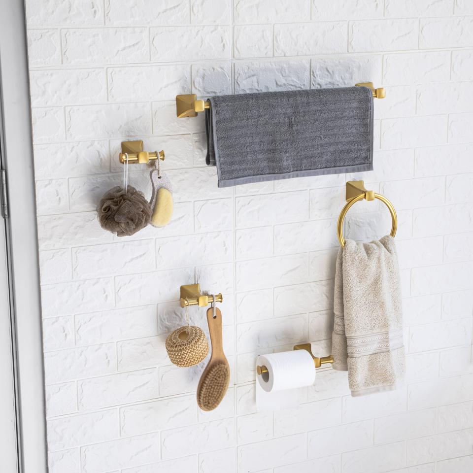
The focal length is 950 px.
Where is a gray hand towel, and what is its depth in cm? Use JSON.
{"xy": [289, 134], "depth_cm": 250.7}
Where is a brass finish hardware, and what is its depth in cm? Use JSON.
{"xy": [199, 106], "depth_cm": 239.9}
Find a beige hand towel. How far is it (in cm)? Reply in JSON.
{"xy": [369, 317], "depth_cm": 269.2}
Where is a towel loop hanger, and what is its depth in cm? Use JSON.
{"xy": [357, 196], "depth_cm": 265.6}
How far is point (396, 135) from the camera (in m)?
2.72
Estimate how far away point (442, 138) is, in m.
2.78
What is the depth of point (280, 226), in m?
2.68
